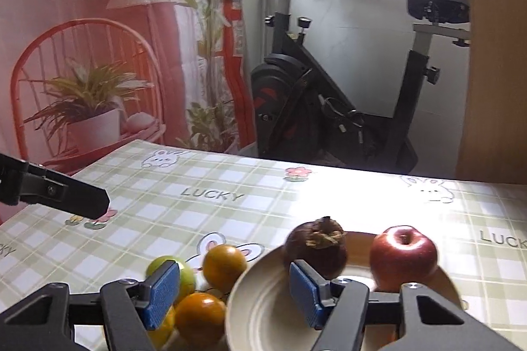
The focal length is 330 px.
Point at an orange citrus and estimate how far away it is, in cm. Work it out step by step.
Pixel: (224, 267)
Endpoints: (208, 285), (236, 247)
Apparent span = √((236 − 208)² + (285 − 247)²) = 47 px
Actual span ≈ 4.3 cm
Distance = focal length × actual span / apparent span = 330 × 4.3 / 47 = 30.2 cm
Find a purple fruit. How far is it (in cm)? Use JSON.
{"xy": [317, 252], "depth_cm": 25.4}
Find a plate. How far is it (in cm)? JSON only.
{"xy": [265, 317], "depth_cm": 25.6}
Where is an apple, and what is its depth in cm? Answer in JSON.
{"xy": [403, 256], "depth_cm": 22.2}
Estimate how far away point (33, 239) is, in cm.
40.1
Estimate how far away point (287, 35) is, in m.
1.137
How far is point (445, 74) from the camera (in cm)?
100.0
